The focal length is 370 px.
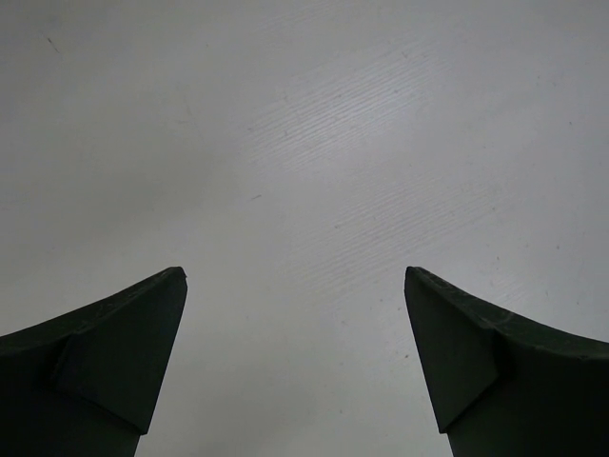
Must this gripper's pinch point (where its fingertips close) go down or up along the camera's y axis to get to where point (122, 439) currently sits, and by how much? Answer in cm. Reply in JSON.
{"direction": "down", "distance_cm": 4.0}

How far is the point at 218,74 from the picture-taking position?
34.9cm

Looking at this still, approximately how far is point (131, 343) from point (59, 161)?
0.996 feet

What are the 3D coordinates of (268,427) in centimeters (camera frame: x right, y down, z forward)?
(-3.7, 18.7, 35.7)

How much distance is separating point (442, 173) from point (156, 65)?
293 millimetres

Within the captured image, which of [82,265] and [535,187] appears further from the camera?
[535,187]

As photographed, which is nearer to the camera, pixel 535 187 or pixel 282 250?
pixel 282 250

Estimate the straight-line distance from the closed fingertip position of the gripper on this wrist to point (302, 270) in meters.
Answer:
0.210

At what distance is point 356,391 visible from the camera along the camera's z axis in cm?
36.6

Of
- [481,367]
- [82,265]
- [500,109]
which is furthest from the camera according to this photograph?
[500,109]

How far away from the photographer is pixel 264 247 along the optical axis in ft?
1.165

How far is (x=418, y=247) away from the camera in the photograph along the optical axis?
14.60 inches

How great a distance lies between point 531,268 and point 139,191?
1.304ft

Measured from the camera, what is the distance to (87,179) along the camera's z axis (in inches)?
13.28

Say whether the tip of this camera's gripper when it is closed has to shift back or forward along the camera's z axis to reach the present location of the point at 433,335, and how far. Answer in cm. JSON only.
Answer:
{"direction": "back", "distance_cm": 3.3}

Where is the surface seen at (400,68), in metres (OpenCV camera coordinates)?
(0.092, -0.164, 0.367)

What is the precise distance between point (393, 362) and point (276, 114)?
26.8 cm

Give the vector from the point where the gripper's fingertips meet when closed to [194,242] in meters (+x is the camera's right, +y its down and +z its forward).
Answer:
(-0.100, -0.008, 0.199)

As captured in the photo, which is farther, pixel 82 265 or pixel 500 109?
pixel 500 109

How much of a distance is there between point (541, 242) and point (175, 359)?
1.266 feet

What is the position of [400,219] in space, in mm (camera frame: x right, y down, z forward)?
(92, -14, 368)

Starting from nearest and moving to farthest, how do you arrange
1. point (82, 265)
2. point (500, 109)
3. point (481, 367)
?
point (481, 367) → point (82, 265) → point (500, 109)

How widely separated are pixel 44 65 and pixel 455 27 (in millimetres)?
393

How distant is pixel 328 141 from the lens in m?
0.360

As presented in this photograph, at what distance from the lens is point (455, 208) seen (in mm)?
374

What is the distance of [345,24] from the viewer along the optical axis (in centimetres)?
36.1

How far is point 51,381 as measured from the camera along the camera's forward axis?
0.241ft
